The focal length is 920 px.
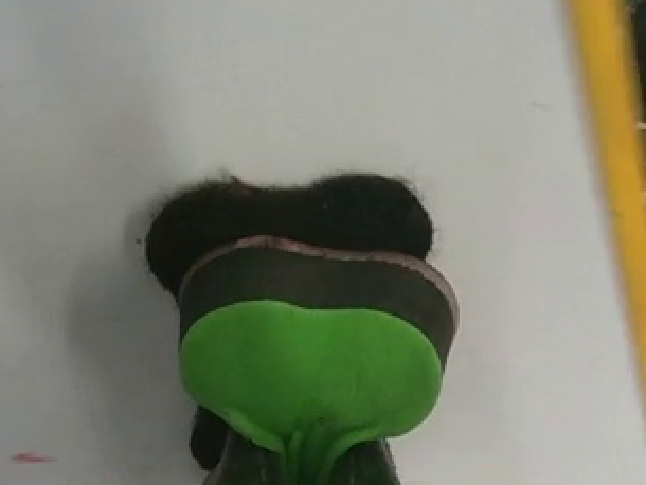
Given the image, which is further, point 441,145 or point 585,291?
point 585,291

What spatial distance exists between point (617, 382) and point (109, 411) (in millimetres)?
89

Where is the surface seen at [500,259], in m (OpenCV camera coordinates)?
(0.027, 0.003, 0.138)

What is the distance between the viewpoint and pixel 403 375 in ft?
0.39

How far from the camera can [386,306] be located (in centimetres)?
11.7

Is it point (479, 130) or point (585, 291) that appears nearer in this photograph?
point (479, 130)

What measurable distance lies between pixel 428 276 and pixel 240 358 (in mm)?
28

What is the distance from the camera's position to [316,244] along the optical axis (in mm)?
128

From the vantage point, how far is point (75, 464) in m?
0.16

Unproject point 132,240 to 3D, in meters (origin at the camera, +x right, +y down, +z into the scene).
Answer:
(-0.027, 0.000, 0.133)

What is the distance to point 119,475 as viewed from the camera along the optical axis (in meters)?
0.17

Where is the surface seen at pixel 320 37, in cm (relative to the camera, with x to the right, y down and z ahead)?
(0.0, -2.5, 11.4)

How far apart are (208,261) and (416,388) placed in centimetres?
3.3

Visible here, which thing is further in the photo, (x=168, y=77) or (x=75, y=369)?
(x=75, y=369)

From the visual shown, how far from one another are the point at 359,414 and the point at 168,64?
0.05m

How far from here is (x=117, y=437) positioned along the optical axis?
0.16m

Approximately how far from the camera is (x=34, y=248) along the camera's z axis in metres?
0.13

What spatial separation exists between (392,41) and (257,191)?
1.08 inches

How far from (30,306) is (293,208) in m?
0.04

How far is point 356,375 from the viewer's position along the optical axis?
118 millimetres

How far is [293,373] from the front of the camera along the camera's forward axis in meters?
0.12
